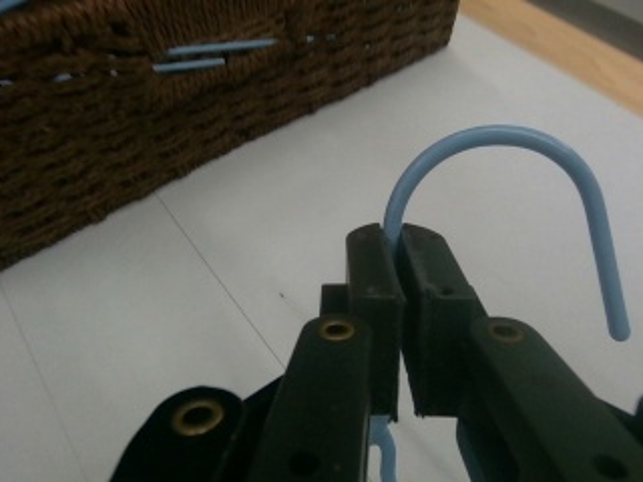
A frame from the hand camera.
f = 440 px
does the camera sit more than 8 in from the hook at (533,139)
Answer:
No.
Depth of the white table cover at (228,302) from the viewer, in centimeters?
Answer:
The white table cover at (228,302) sits about 23 cm away.
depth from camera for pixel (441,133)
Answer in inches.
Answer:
The camera is 11 in from pixel (441,133).
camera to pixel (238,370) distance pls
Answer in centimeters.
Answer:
It's about 21 cm away.
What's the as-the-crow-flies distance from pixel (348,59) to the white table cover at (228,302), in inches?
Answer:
I get 7 in.
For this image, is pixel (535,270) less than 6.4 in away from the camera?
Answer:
No.
